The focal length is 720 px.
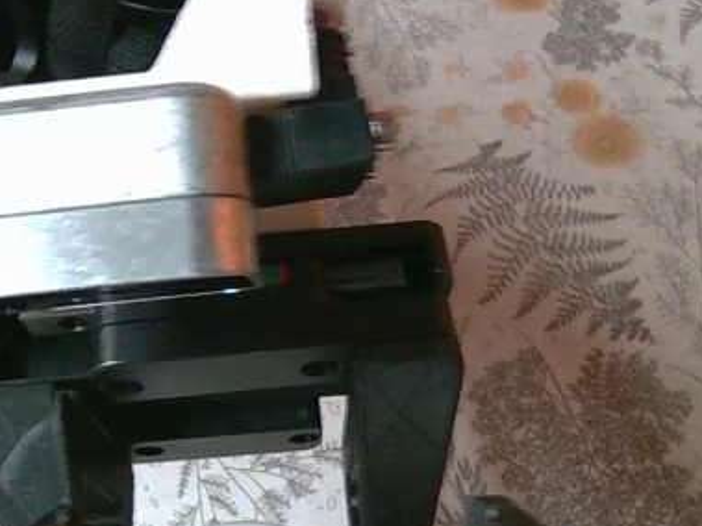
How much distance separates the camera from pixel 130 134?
8.0 cm

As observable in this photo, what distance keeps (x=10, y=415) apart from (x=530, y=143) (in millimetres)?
398

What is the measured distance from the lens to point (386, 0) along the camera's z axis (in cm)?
55.0

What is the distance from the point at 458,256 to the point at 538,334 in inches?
2.50

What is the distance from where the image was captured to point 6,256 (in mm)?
77

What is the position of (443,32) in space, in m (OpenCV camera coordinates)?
(0.064, -0.163, 0.528)

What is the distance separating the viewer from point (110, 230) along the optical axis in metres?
0.078

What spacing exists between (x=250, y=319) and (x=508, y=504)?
2.58 inches

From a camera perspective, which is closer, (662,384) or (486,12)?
(662,384)

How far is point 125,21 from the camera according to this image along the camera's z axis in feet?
0.536

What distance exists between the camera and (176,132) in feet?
0.263

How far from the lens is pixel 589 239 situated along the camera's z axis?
16.87 inches

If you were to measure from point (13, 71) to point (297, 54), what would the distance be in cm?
13.3

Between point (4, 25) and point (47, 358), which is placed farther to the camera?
point (4, 25)

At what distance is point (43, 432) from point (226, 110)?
3.01 inches

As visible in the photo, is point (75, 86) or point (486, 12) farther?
point (486, 12)

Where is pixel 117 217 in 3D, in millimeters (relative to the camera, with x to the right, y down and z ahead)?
(-26, -5, 78)

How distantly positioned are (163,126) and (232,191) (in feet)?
0.035

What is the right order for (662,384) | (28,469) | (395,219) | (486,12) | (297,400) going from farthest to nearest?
(486,12), (395,219), (662,384), (297,400), (28,469)

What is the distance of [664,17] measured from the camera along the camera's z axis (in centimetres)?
52.2

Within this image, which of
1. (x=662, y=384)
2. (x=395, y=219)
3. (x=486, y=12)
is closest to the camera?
(x=662, y=384)

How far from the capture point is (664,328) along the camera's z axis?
0.396m

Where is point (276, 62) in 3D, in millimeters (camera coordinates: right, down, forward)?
(-9, -25, 91)
